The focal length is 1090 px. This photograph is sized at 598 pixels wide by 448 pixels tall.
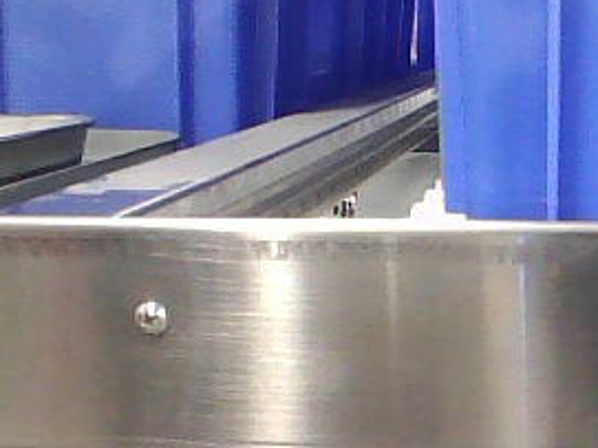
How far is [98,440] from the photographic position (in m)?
0.302

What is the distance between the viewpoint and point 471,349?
0.879 ft

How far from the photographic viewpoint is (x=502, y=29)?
283 mm

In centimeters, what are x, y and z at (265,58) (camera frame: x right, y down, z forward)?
(-1.6, -8.7, 58.6)

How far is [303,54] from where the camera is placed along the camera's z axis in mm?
633

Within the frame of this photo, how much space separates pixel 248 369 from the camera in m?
0.285

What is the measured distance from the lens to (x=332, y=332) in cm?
27.6

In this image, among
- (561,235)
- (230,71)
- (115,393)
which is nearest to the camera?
(561,235)

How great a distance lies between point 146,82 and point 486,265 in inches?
13.35

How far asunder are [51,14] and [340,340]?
35.0 centimetres

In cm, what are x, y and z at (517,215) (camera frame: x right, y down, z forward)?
(5.9, -0.3, 29.2)

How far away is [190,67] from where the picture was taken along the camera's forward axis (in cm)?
56.6

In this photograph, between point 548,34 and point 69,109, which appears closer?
point 548,34

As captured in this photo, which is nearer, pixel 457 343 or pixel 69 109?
pixel 457 343

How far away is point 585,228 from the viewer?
256mm

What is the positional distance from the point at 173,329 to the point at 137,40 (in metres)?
0.304

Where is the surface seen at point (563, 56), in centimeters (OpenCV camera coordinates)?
(6.8, -4.4, 27.8)

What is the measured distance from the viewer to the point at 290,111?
62.8cm

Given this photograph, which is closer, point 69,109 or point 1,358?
point 1,358

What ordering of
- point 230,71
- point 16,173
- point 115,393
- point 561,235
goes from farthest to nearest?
point 230,71 → point 16,173 → point 115,393 → point 561,235

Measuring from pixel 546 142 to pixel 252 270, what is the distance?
0.275ft

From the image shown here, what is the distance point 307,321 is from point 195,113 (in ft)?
1.017

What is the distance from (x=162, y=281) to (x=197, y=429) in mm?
41
